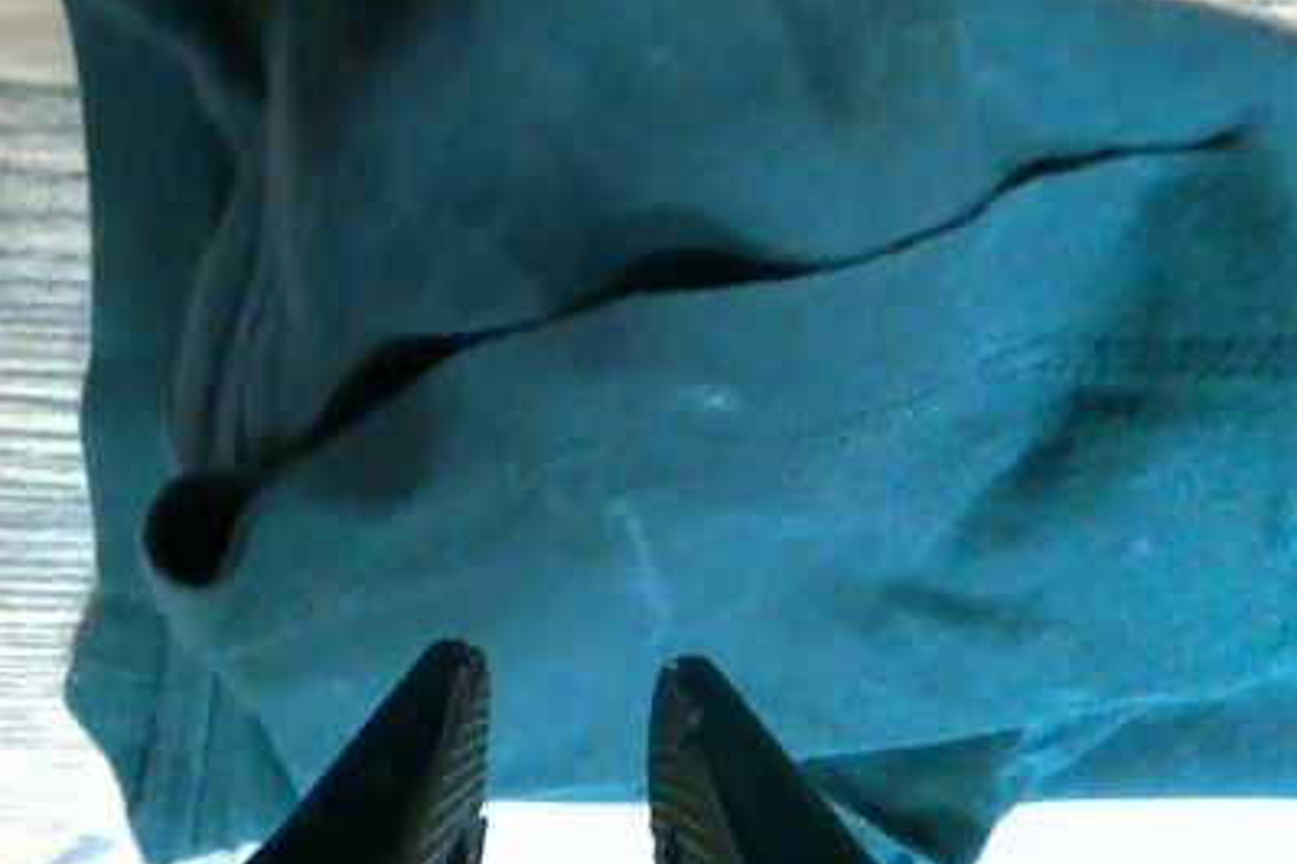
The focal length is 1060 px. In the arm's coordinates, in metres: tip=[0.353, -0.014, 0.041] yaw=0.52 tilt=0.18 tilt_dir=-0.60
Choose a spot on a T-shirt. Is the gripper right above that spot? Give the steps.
T-shirt: at (816, 301)
Going straight down, the gripper lands at: (544, 410)
Offset right in the picture ≈ 0.033 m
Offset up in the picture ≈ 0.011 m
Picture right, in the arm's axes = (cos(yaw), sin(yaw)) = (cos(0.52), sin(0.52)) = (0.868, 0.497)
Picture up, in the arm's axes = (-sin(yaw), cos(yaw)) = (-0.497, 0.868)
Move = offset right × picture right + offset up × picture up = 0.033 × (0.868, 0.497) + 0.011 × (-0.497, 0.868) = (0.023, 0.026) m
New position = tip + move = (0.353, -0.014) + (0.023, 0.026) = (0.376, 0.012) m
Distance to move = √(0.023² + 0.026²) = 0.035 m
Lined up (within 0.02 m)? 0.035 ≥ 0.02, so no
